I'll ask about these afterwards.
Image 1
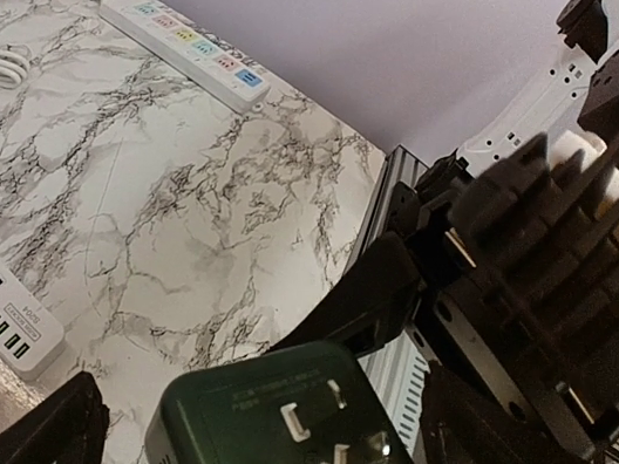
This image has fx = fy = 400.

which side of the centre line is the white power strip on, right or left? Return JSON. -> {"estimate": "left"}
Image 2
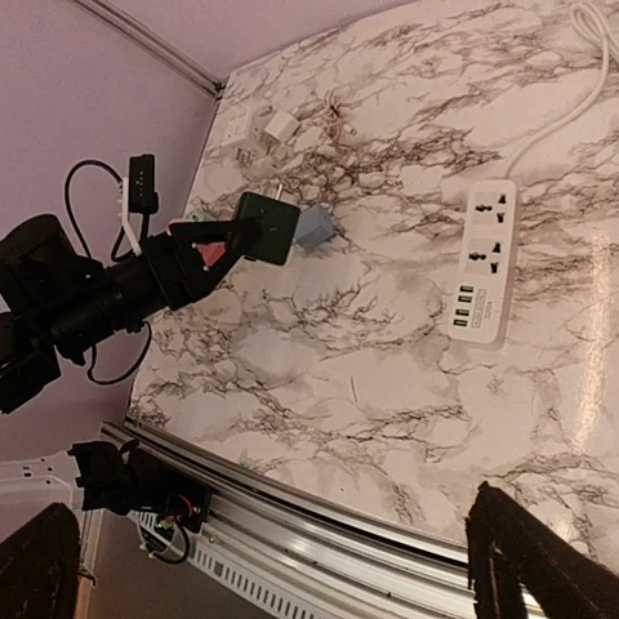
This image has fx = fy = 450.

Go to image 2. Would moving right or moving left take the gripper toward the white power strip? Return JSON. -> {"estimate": "right"}
